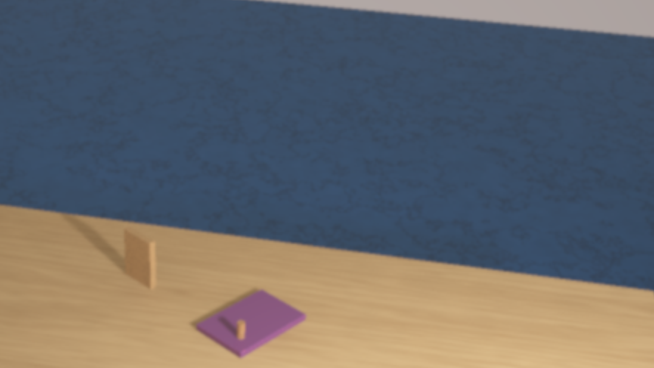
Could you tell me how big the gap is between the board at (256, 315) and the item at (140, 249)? 111 millimetres
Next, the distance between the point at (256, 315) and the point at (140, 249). 184 millimetres
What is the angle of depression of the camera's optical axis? 27 degrees
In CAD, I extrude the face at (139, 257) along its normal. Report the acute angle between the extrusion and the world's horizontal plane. 0 degrees
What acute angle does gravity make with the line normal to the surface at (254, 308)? 0 degrees
